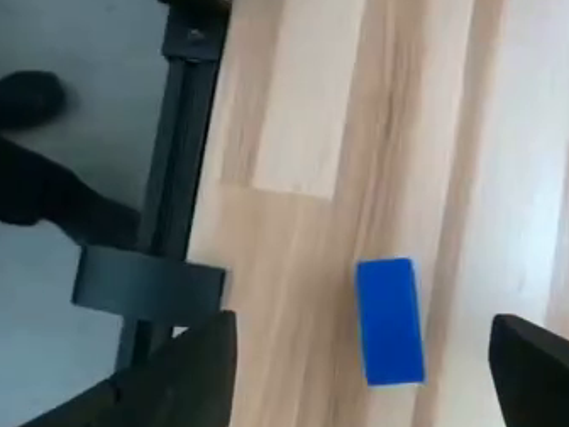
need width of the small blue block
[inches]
From the image, the width of the small blue block is estimated at 0.6 inches.
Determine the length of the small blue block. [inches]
The span of the small blue block along its longest direction is 1.3 inches.
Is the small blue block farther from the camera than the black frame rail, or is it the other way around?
Checking the small blue block against the black frame rail, the farther from the camera turns out to be the black frame rail.
